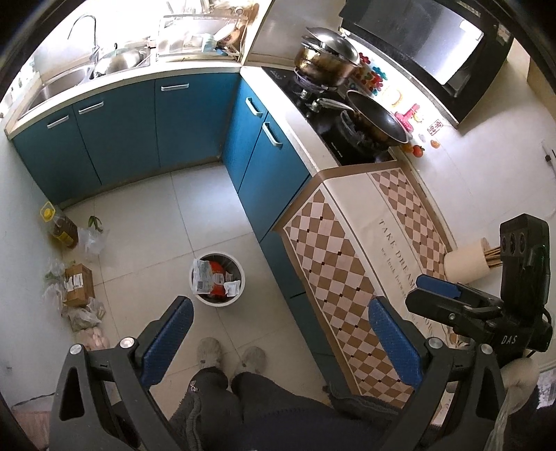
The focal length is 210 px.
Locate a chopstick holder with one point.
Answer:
(467, 260)

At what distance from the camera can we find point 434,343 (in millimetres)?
62

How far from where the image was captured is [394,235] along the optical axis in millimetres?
594

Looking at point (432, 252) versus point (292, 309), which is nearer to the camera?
point (432, 252)

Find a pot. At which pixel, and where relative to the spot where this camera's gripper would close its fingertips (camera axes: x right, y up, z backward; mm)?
(326, 58), offset (188, 725, -484)

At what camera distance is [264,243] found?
107.4cm

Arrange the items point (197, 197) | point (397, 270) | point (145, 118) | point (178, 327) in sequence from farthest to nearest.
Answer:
point (197, 197), point (145, 118), point (397, 270), point (178, 327)

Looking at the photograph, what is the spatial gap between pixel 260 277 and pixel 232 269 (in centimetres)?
26.1

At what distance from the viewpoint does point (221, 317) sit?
1011mm

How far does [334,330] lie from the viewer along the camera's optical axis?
671 mm

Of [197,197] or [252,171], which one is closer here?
[252,171]

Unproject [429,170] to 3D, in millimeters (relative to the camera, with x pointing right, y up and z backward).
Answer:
(653, 269, -725)

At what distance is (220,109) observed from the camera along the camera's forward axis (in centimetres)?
93.3

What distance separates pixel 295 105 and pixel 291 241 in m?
0.515

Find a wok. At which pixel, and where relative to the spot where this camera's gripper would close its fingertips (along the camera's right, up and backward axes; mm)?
(376, 119), offset (403, 500, -588)

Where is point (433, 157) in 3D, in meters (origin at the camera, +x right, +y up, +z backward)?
(0.658, 0.318, -0.684)

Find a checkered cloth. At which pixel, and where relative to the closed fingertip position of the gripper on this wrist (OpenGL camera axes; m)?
[365, 263], offset (0.226, -0.047, -0.390)

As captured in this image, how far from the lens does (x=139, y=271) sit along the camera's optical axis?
945 millimetres

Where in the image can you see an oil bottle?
(60, 227)

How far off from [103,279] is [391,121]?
1.618 metres

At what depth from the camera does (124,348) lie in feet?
0.201

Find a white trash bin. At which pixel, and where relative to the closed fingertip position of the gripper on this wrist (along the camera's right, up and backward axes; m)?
(217, 279), offset (-0.270, -0.172, -0.755)

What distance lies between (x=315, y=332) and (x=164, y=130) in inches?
48.64
